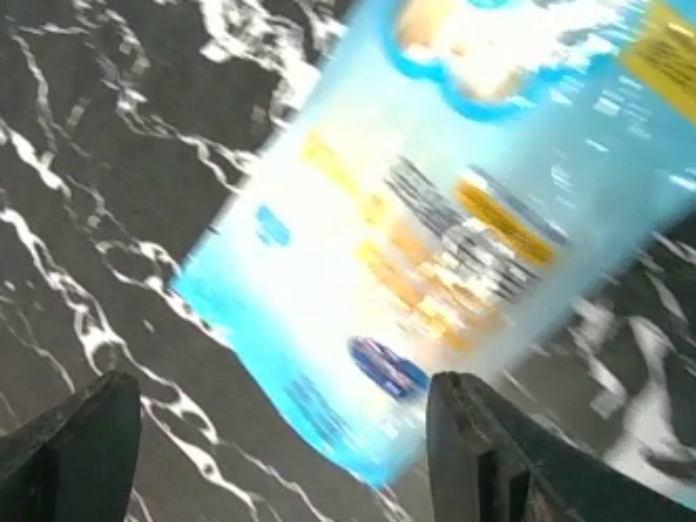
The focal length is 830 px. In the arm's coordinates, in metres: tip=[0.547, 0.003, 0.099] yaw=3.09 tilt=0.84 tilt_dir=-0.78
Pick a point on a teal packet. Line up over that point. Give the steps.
Teal packet: pixel (579, 45)
Spot straight below the gripper: (462, 287)
Error right in the picture: about 0.022 m
Error up in the picture: about 0.058 m
Picture right, in the arm's axes = (cos(yaw), sin(yaw)) = (cos(3.09), sin(3.09)) = (-0.999, 0.052)
Picture up, in the arm's axes = (-sin(yaw), cos(yaw)) = (-0.052, -0.999)
Move = error right * picture right + error up * picture up = 0.022 * (-0.999, 0.052) + 0.058 * (-0.052, -0.999) = (-0.025, -0.057) m
Target = tip + move = (0.547, 0.003) + (-0.025, -0.057) = (0.522, -0.054) m
Distance to move = sqrt((-0.025)^2 + (-0.057)^2) = 0.062 m
Lined up before moving (within 0.02 m)? 0.062 >= 0.02, so no
